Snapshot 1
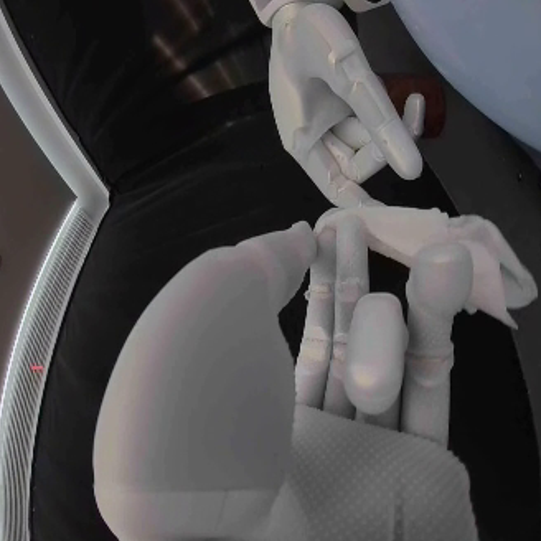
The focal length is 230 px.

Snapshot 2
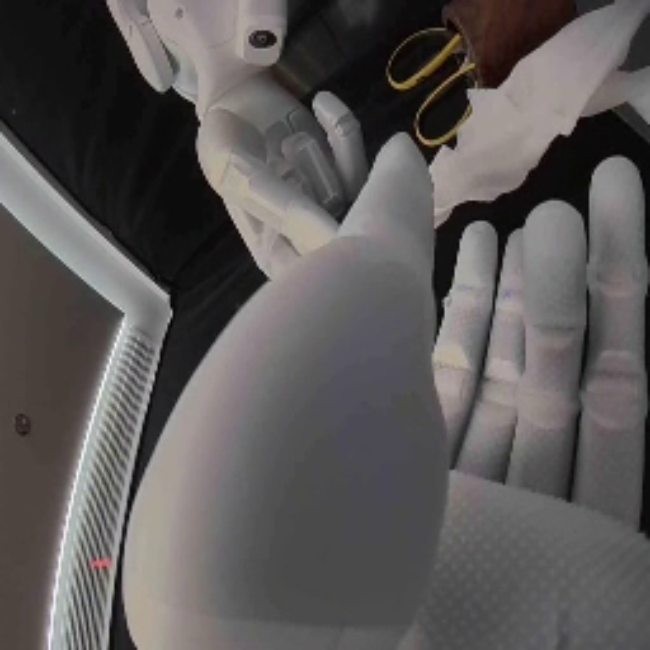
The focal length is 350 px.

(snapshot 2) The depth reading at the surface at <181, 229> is 140.5 cm.
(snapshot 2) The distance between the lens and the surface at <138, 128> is 105.3 cm.
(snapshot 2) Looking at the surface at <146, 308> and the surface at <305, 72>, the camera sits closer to the surface at <305, 72>.
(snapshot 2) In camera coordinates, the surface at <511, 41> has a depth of 22.1 cm.
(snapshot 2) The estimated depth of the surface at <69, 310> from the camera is 118.7 cm.
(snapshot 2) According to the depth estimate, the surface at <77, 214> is 122.6 cm from the camera.
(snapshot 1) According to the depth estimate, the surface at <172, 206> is 97.5 cm from the camera.
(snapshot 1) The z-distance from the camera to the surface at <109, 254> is 102.4 cm.
